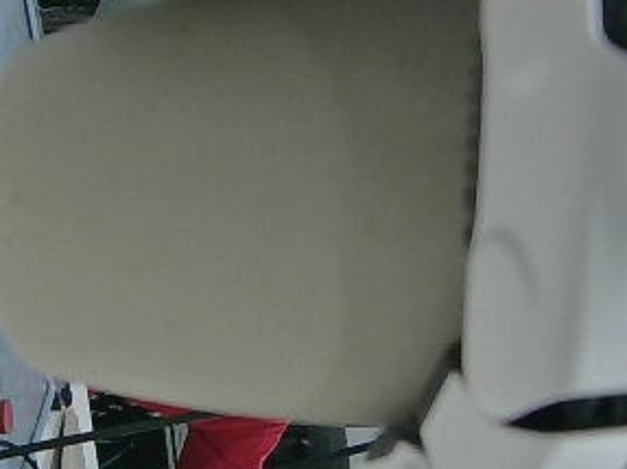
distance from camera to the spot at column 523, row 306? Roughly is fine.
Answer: Approx. 9 centimeters
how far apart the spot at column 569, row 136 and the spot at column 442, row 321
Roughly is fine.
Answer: Approx. 3 centimeters
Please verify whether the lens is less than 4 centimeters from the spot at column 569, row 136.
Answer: No
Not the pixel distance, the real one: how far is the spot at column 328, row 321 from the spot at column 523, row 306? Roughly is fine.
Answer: Approx. 3 centimeters
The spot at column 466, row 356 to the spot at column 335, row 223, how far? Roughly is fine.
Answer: Approx. 2 centimeters
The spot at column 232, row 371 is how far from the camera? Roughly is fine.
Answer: Approx. 12 centimeters
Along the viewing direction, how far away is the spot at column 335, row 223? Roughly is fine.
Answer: Approx. 11 centimeters
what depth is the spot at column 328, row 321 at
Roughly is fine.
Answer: Approx. 11 centimeters
